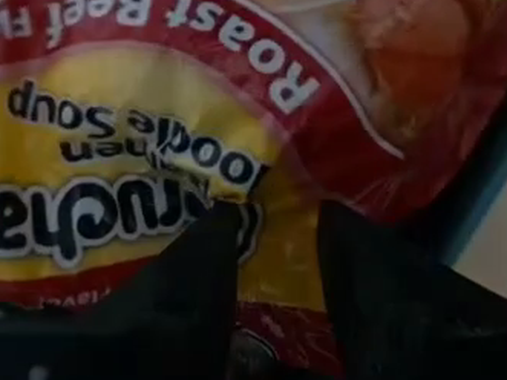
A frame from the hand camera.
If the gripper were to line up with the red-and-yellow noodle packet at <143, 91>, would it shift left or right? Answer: Left.
